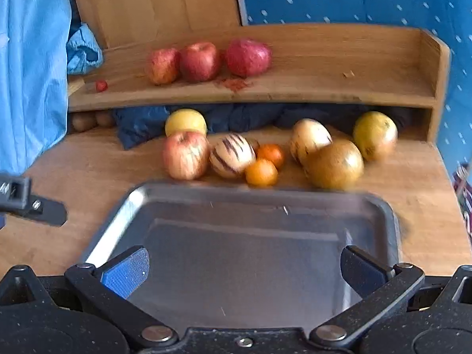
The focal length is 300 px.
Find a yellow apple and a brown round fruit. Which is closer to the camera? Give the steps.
Yellow apple: pixel (186, 121), depth ≈ 40.1 cm
Brown round fruit: pixel (334, 165), depth ≈ 29.0 cm
Compare the depths: 29.0 < 40.1
Closer to the camera: brown round fruit
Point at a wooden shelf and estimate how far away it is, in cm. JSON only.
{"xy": [321, 89], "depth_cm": 36.9}
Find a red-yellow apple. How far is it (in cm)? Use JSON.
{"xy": [186, 155], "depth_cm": 34.2}
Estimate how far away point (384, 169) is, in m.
0.33
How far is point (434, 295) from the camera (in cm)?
7.5
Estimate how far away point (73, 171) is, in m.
0.43
